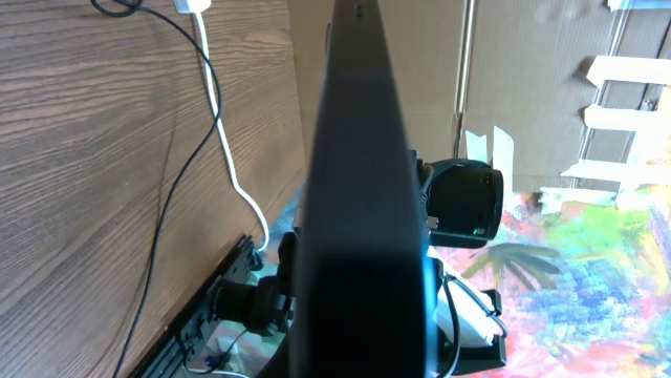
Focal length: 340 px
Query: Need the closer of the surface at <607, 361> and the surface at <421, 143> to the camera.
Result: It looks like the surface at <421, 143> is nearer.
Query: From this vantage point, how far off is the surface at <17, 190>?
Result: It's about 12.1 inches away.
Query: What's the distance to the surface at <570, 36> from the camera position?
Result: The depth is 29.8 inches.
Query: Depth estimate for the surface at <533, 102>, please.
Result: Close to 32.7 inches.
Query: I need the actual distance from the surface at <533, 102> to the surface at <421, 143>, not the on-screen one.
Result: Just about 11.2 inches.
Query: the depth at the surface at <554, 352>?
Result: It's about 46.2 inches away.
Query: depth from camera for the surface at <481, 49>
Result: Approximately 31.8 inches.
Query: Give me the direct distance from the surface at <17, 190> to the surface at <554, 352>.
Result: ~58.0 inches
